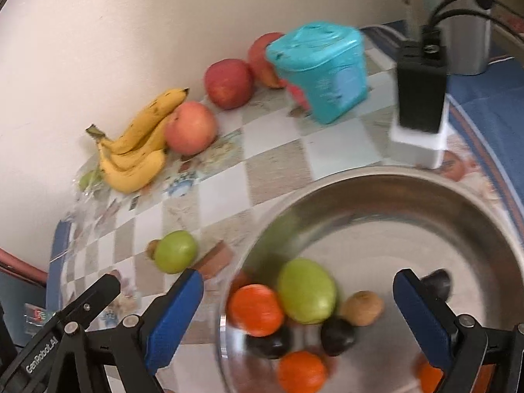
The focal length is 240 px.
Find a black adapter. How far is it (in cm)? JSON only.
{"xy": [421, 61], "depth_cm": 11.6}
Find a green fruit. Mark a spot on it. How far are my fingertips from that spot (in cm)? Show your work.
Where the fingertips would meet: pixel (298, 269), depth ≈ 12.9 cm
Green fruit: pixel (307, 290), depth ≈ 14.6 cm
Ahead = object depth − fingertip depth = 14.6 − 12.9 = 1.7 cm
Right of the fingertips ≈ 0.6 cm
Down from the fingertips ≈ 1.9 cm
Total distance = √(ahead² + right² + down²) = √(1.7² + 0.6² + 1.9²) = 2.6 cm
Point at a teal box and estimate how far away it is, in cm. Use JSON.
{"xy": [320, 57], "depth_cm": 17.0}
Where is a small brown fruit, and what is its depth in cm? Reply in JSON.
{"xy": [363, 307], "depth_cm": 14.1}
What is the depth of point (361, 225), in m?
0.182
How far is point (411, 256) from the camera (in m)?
0.161
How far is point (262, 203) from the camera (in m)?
0.227
